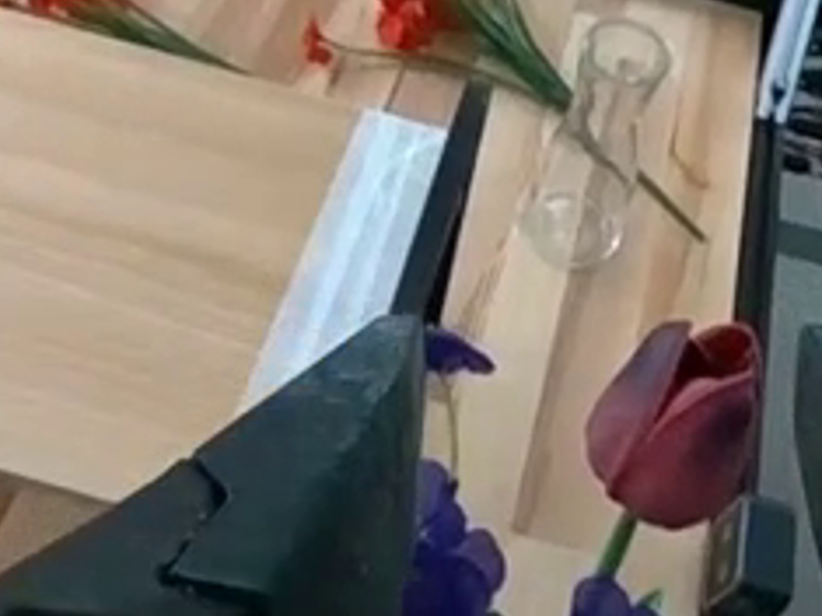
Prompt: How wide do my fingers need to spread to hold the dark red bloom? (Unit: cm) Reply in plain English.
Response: Close to 3.7 cm.

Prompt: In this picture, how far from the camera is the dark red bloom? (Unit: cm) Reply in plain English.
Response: Its depth is about 23.6 cm.

